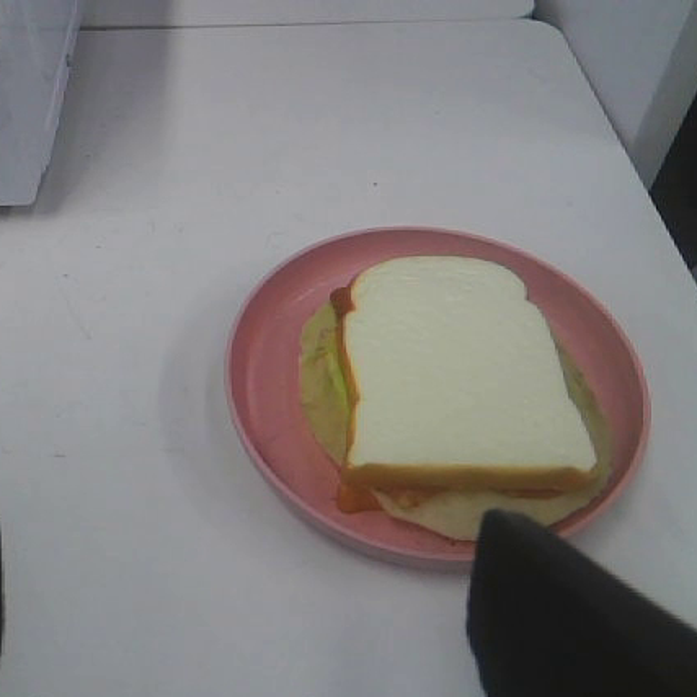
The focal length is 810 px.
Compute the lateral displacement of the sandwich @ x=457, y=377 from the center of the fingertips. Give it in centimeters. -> Close to 10.5 cm to the right.
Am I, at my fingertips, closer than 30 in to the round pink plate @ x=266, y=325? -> yes
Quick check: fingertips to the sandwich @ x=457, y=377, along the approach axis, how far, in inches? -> About 9.4 in along the axis.
